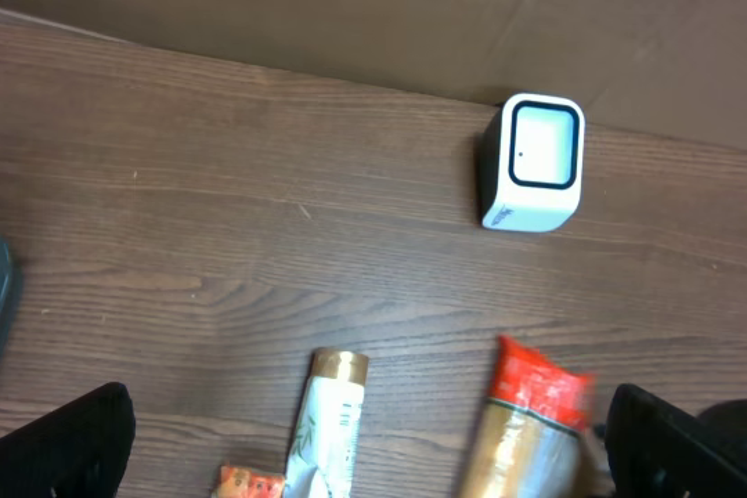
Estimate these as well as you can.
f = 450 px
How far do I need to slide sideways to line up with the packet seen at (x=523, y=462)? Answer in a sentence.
Relative to the jaws, the side-to-side position of the packet seen at (x=523, y=462) is 14.3 cm to the right.
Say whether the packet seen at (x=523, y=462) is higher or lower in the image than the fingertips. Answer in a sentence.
The packet seen at (x=523, y=462) is lower in the image.
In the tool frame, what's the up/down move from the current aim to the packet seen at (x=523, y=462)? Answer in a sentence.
In the end effector's frame, the packet seen at (x=523, y=462)'s up/down displacement from the approach line is 27.7 cm down.
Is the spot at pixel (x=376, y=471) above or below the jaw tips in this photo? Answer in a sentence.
The spot at pixel (x=376, y=471) appears below the jaw tips in the photo.
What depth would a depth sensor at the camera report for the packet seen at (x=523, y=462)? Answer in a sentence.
The packet seen at (x=523, y=462) sits 40.3 cm from the camera.
